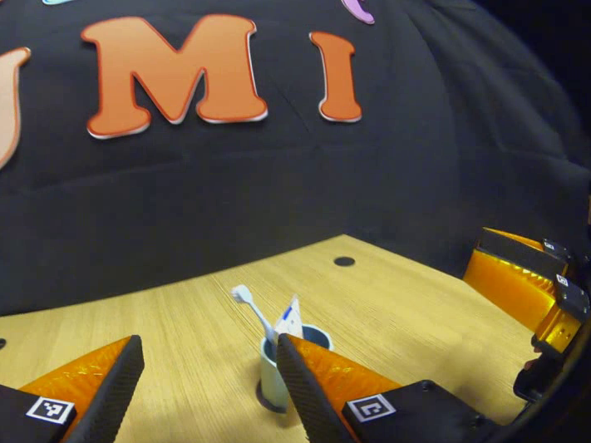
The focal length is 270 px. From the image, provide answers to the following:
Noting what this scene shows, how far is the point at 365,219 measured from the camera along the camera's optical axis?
86.2cm

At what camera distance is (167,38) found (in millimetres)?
411

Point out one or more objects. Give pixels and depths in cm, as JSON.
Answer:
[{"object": "desk", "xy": [193, 432], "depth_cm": 22.2}]

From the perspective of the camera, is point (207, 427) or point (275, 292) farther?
point (275, 292)

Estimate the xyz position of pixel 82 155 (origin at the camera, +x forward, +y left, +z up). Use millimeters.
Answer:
(387, 403, 162)

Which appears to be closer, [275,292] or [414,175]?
[275,292]

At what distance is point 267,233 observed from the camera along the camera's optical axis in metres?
0.67

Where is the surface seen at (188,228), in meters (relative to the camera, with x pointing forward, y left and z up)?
(0.556, 0.236, -0.016)

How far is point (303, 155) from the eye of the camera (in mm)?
680

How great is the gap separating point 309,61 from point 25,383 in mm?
1065

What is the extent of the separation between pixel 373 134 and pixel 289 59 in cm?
36.3

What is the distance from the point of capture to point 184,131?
499 millimetres

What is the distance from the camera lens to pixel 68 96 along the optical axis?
332mm

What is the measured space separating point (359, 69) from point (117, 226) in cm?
86.4

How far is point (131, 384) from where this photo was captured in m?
0.09

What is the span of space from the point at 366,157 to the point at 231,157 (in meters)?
0.44

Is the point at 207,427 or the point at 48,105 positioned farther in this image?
the point at 48,105

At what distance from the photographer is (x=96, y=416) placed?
1.75 inches
